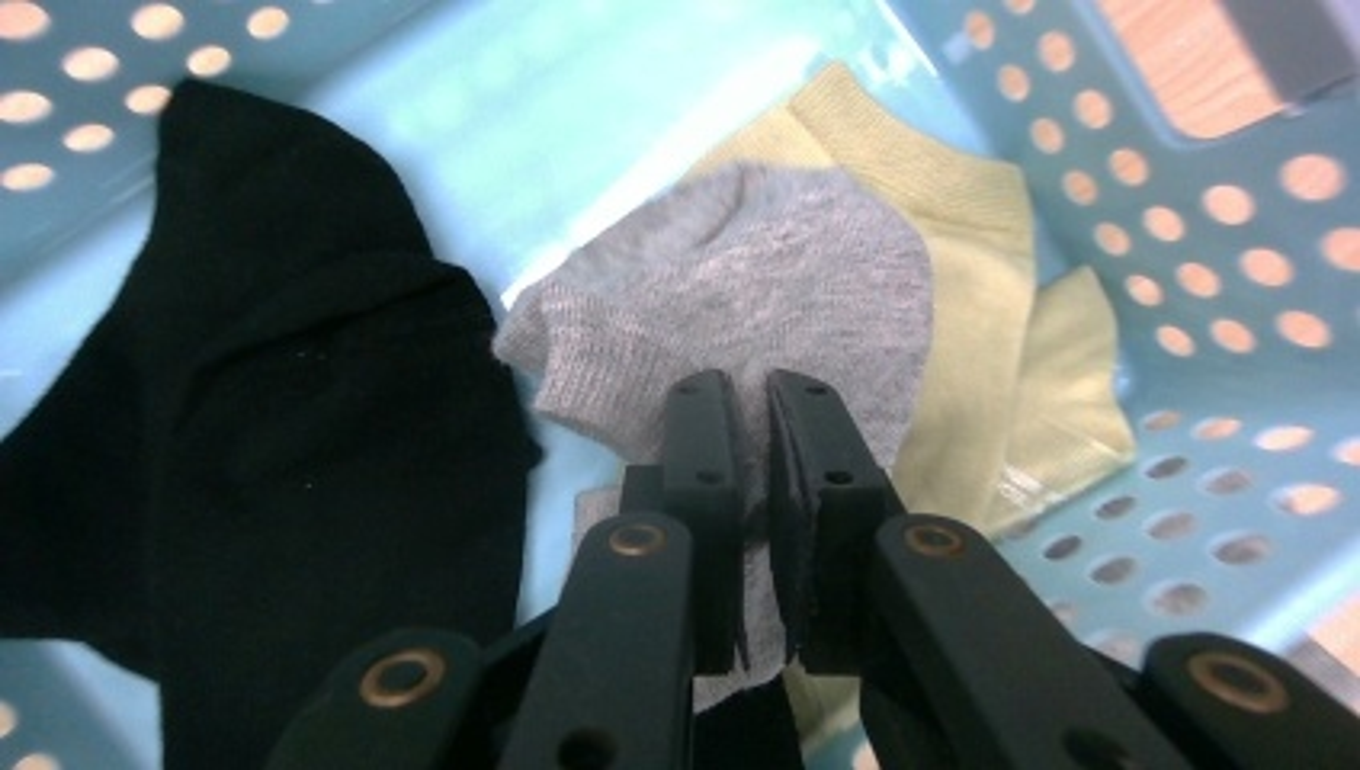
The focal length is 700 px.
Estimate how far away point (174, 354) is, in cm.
15.7
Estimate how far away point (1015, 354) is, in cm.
16.8
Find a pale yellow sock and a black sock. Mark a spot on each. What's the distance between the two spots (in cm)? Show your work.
Pale yellow sock: at (999, 306), depth ≈ 17.0 cm
Black sock: at (274, 434), depth ≈ 15.6 cm
Gap across the image ≈ 17.3 cm
Depth gap = 17.0 - 15.6 = 1.4 cm
Straight-line distance = sqrt(gap across the image^2 + depth gap^2) = sqrt(17.3^2 + 1.4^2) = 17.4 cm
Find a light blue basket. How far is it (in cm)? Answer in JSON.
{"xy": [1191, 306], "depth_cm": 16.0}
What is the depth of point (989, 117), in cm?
17.8
